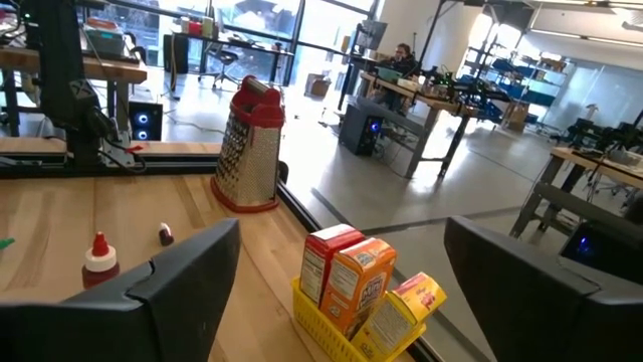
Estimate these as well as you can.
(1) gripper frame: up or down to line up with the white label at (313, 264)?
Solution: down
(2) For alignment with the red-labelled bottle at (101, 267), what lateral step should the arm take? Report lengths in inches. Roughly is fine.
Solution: left: 9
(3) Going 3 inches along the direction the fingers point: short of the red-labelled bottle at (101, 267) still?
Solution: Yes.
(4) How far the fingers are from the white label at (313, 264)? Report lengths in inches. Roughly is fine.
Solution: 12
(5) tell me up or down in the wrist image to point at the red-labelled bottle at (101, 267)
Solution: down
